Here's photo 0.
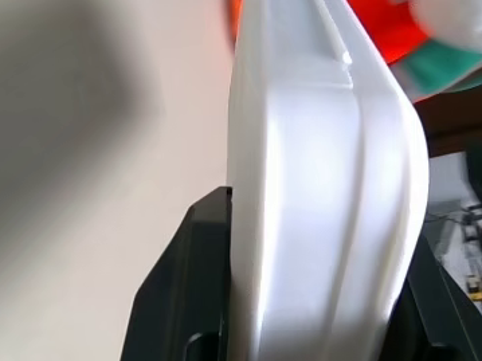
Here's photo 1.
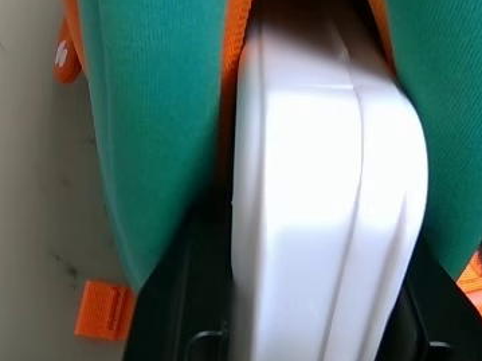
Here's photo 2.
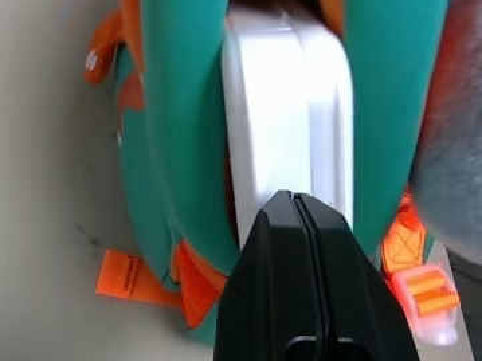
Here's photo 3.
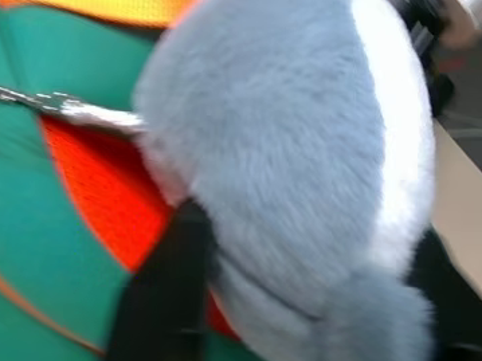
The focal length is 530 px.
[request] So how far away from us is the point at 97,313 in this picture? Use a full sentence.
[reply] The point at 97,313 lies at roughly 12.9 cm from the camera.
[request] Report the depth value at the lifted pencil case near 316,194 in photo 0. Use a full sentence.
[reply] The estimated depth of the lifted pencil case near 316,194 in photo 0 from the camera is 7.8 cm.
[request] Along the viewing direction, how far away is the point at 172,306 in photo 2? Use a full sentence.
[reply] From where the picture was taken, the point at 172,306 in photo 2 is about 27.2 cm away.
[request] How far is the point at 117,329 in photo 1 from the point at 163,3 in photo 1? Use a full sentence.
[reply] From the point at 117,329 in photo 1 to the point at 163,3 in photo 1 it is 16.7 cm.
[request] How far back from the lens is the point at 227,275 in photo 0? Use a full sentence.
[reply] By my estimate, the point at 227,275 in photo 0 is 9.4 cm from the camera.
